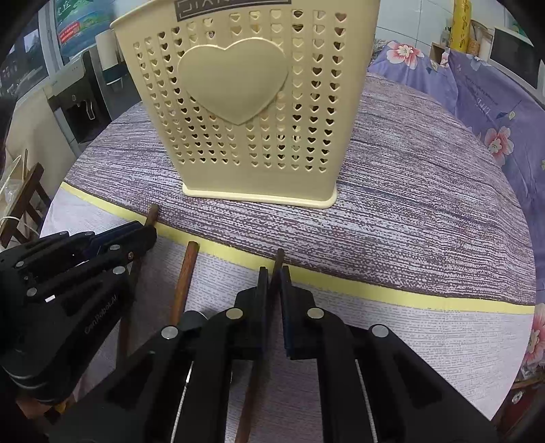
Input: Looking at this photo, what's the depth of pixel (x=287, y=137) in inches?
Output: Approx. 4.5 inches
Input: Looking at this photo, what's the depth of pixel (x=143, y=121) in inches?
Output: Approx. 11.1 inches
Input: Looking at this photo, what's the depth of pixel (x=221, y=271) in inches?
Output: Approx. 5.2 inches
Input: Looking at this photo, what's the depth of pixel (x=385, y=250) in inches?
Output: Approx. 5.3 inches
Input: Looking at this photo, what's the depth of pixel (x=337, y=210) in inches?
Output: Approx. 6.2 inches
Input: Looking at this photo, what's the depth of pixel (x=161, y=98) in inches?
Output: Approx. 3.7 inches
